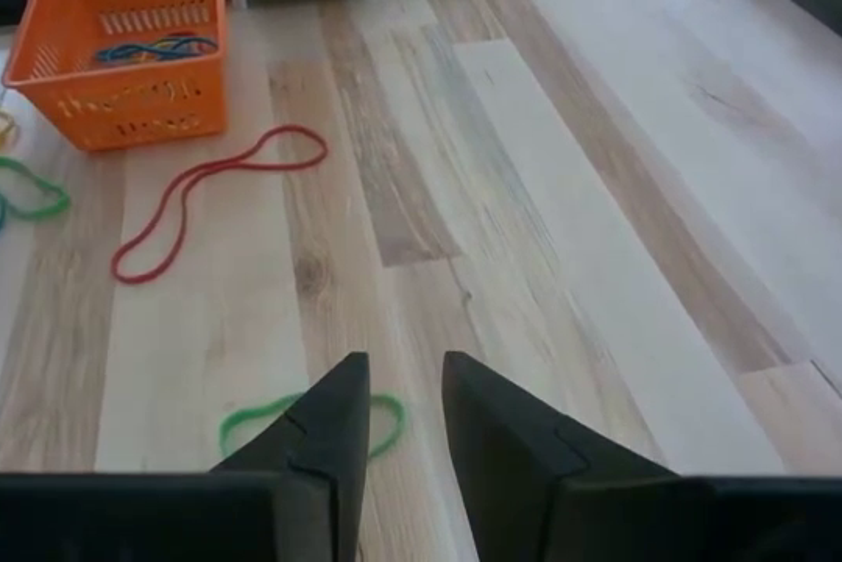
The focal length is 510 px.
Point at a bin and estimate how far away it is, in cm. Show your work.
Pixel: (125, 71)
Edge pixels: (5, 75), (223, 75)
Apparent size = 223 - 5 = 218 px
Physical size ≈ 10.8 cm
Depth = focal length × physical size / apparent size = 510 × 10.8 / 218 = 25.3 cm
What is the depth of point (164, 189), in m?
0.285
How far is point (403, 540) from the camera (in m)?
0.181
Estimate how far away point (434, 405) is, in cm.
20.9
